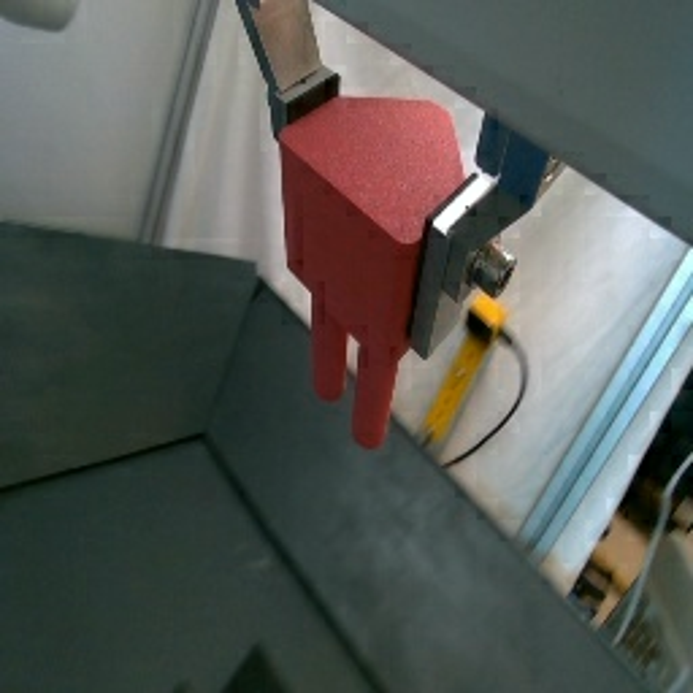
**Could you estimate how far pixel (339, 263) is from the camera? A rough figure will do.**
about 13 cm

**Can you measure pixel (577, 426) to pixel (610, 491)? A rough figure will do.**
about 7 cm

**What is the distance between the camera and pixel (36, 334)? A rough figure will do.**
about 45 cm

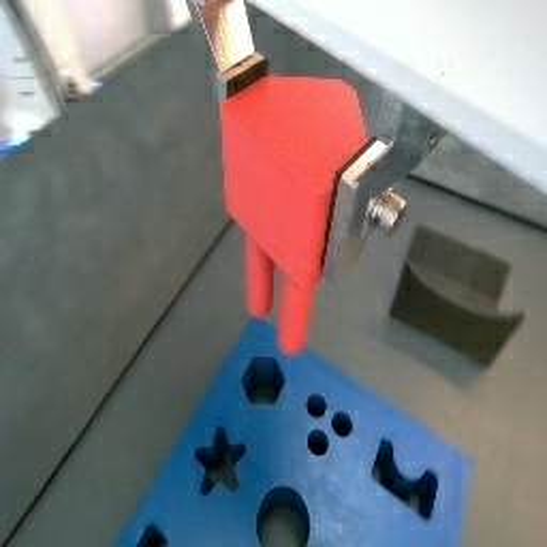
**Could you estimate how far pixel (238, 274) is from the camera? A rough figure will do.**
about 47 cm

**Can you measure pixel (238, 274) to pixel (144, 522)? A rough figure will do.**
about 26 cm

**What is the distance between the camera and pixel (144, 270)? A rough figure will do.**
about 42 cm

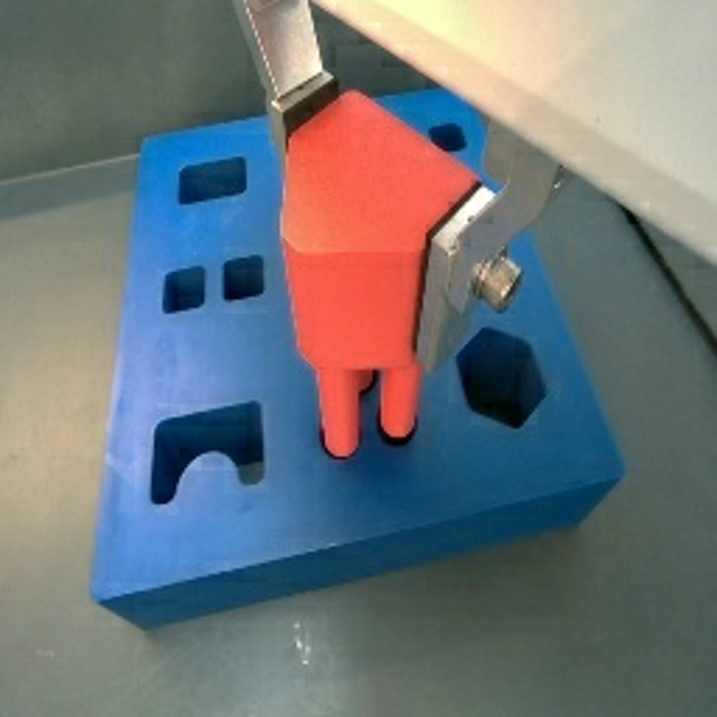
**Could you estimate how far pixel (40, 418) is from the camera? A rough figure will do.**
about 26 cm

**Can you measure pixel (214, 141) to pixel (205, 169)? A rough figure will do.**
about 2 cm

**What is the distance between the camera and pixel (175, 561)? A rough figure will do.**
about 18 cm

